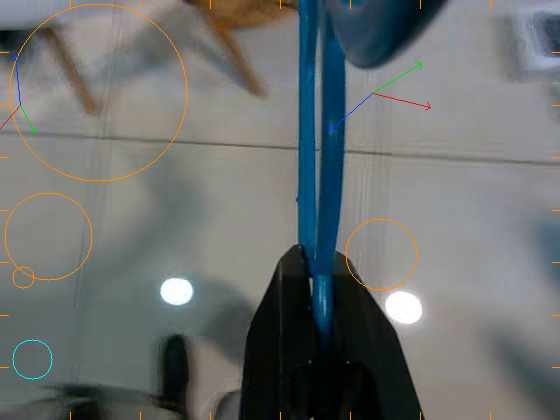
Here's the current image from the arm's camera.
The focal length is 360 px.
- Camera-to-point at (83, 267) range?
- 74.9 centimeters
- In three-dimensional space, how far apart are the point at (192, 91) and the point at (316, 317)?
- 78.1 centimeters
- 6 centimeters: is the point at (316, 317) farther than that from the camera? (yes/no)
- yes
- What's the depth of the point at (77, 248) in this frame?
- 75.4 centimeters
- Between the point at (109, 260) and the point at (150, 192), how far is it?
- 16.5 centimeters
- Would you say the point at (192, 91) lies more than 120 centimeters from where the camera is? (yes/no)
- no
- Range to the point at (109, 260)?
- 74.3 centimeters
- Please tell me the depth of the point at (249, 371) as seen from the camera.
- 6.7 centimeters
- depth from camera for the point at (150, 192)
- 75.4 centimeters
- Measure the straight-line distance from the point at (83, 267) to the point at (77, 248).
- 4.2 centimeters
